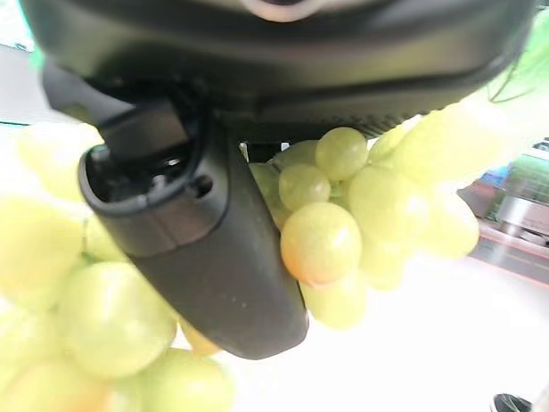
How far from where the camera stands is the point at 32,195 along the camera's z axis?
80mm

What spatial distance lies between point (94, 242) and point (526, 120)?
0.144 m

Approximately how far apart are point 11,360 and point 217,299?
0.199 feet

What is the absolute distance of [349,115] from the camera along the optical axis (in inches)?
2.55

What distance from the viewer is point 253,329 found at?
0.269 ft

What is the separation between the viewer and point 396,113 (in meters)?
0.062

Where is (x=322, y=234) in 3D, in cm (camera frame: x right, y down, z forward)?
(1.3, 0.7, 7.1)

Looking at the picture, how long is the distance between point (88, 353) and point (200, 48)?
8.1cm

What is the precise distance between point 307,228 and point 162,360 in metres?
0.068

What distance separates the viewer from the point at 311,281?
74mm

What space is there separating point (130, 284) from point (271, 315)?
42 millimetres

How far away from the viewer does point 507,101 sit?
89 mm

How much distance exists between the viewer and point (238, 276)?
0.068m

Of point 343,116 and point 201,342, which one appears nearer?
point 343,116

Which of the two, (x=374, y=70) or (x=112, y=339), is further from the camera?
(x=112, y=339)

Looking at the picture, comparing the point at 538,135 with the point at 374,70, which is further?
the point at 538,135

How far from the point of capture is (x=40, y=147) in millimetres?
88

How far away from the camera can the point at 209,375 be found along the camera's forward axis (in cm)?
9.1

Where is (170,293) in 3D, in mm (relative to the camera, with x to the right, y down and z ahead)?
(-27, 23, 69)

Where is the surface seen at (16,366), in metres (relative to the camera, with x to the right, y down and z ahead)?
(-0.071, 0.044, 0.072)

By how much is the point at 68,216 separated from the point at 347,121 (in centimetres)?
8.7
